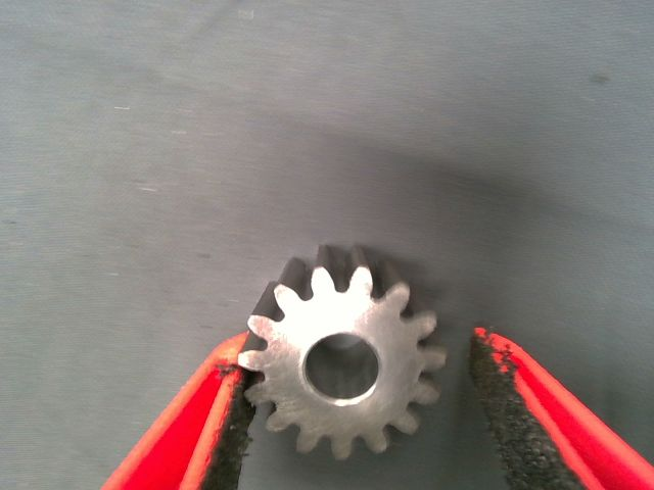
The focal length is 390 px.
1. distance camera the smaller gear at (383, 326)
[m] Just the number.
0.076
2. which one is more distant point (448, 116) or point (227, 391)
point (448, 116)
3. is point (151, 237) closer than 0.2 m to the camera
(Y/N)
Y
4. Please verify whether the lens is less than 0.073 m from point (106, 152). (Y/N)
N
5. How long would a straight line from the smaller gear at (383, 326) to point (142, 51) be, in m? Just the number.
0.085
6. What distance is point (142, 51) from the camera at, in m? Just the number.
0.093
7. How distant is point (151, 237) from point (140, 372), in m? Just the number.
0.038
